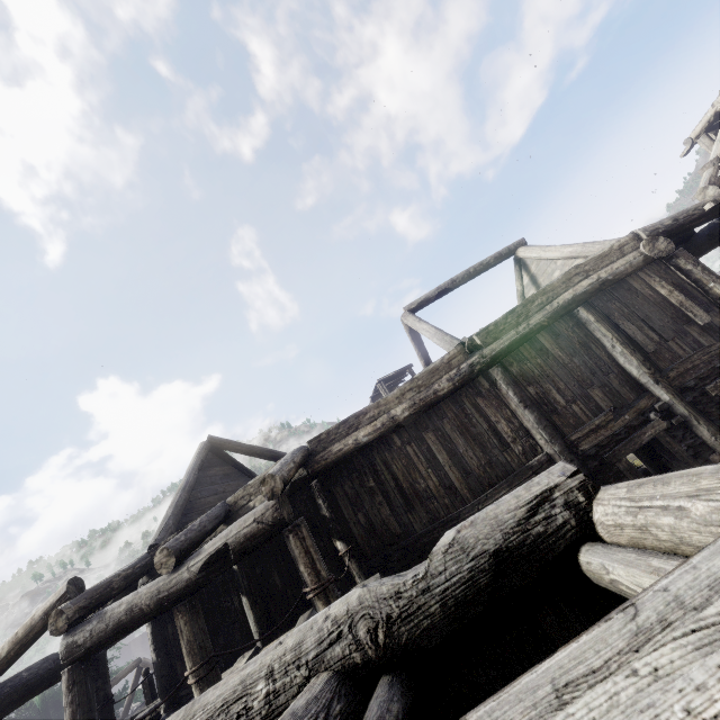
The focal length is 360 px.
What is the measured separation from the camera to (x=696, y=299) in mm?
7691

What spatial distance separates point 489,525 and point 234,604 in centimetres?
776

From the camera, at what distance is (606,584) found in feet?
6.38

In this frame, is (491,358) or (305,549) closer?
(305,549)

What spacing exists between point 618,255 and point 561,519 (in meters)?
8.19

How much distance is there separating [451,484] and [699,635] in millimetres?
7527

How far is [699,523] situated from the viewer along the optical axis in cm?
129

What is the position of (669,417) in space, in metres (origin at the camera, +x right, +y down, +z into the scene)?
(6.24, 1.17, 7.25)

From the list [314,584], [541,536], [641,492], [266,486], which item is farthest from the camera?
[266,486]

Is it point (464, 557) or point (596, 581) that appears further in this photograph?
point (464, 557)

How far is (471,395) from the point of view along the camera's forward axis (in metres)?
8.11

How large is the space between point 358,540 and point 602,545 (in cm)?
649

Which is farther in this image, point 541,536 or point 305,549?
point 305,549

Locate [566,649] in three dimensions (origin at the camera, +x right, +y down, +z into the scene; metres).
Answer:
(0.46, 0.64, 0.80)

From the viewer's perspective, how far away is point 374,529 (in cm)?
770

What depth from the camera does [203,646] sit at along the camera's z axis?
5.76 meters

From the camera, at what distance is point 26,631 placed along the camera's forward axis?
6551 millimetres

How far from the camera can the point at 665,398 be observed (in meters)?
7.26

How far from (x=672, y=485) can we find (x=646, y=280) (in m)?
8.50

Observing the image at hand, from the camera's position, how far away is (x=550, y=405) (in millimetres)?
7688

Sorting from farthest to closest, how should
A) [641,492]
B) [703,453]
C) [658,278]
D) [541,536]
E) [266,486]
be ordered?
1. [658,278]
2. [703,453]
3. [266,486]
4. [541,536]
5. [641,492]

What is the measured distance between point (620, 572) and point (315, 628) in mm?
1946

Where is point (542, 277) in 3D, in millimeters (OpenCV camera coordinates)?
(6399, -2894, 12602)
